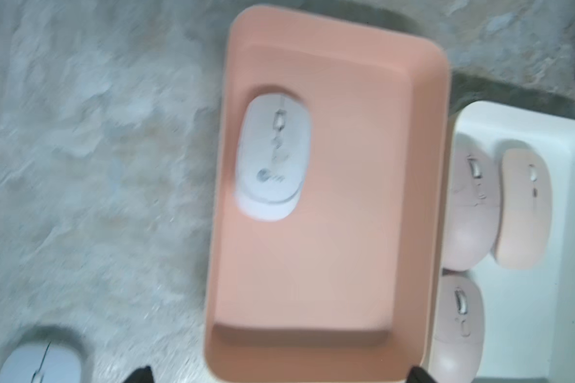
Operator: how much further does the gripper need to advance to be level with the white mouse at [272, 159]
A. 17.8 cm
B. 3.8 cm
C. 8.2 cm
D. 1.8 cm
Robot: A.
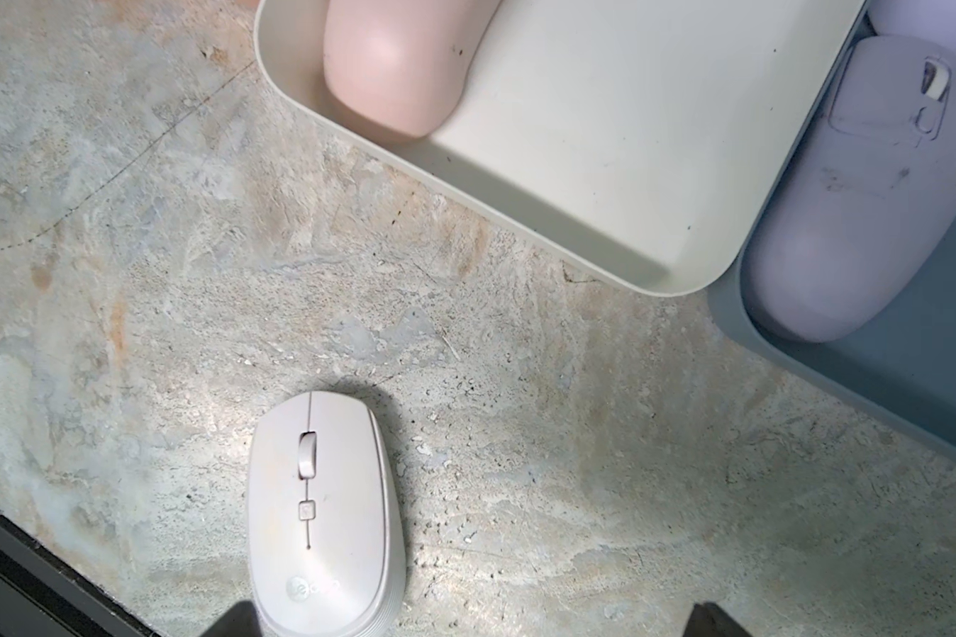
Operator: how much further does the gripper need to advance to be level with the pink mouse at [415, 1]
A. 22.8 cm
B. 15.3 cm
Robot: B.
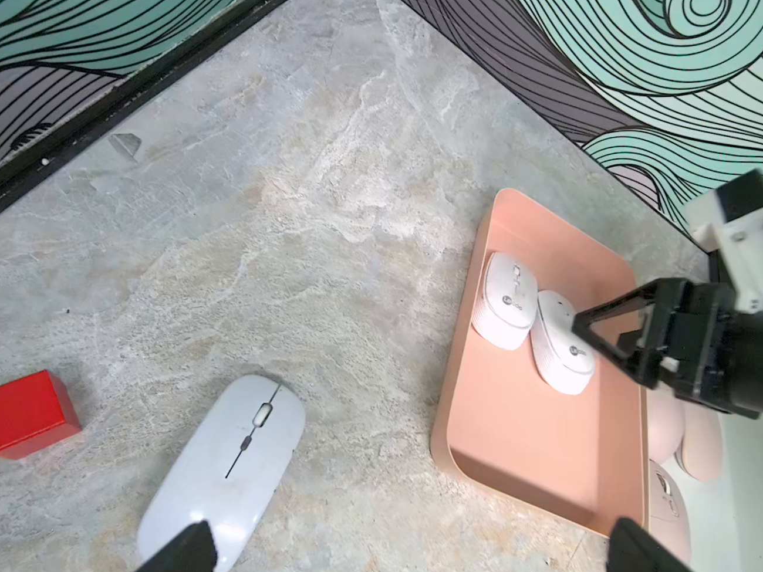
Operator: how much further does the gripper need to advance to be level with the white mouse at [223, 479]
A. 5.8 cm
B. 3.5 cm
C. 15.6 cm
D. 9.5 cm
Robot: D.
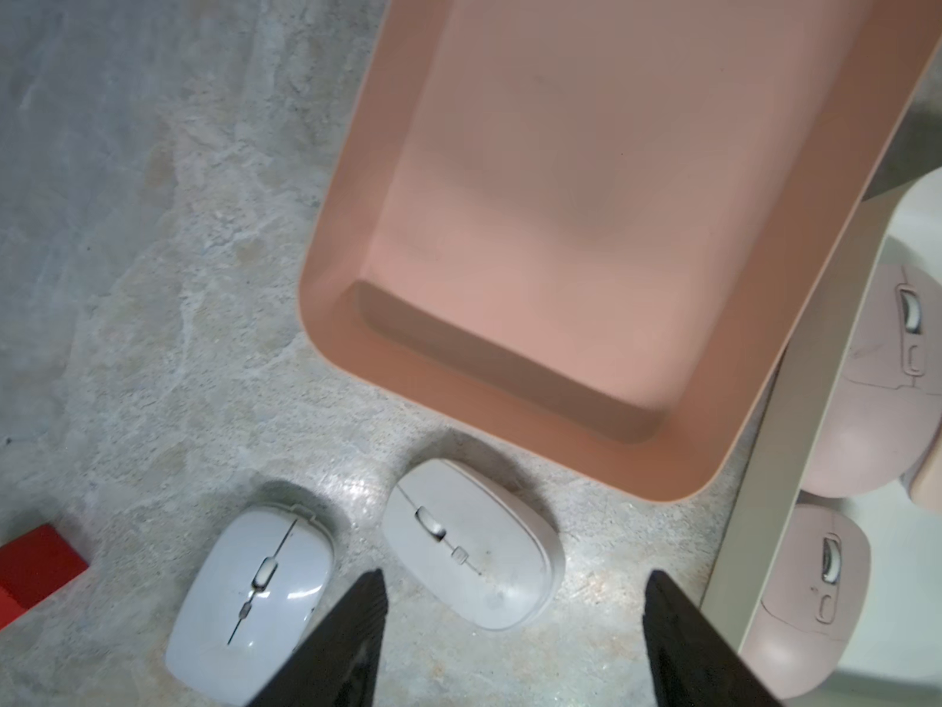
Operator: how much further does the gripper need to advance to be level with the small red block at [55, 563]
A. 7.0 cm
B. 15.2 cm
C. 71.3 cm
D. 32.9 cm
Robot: A.
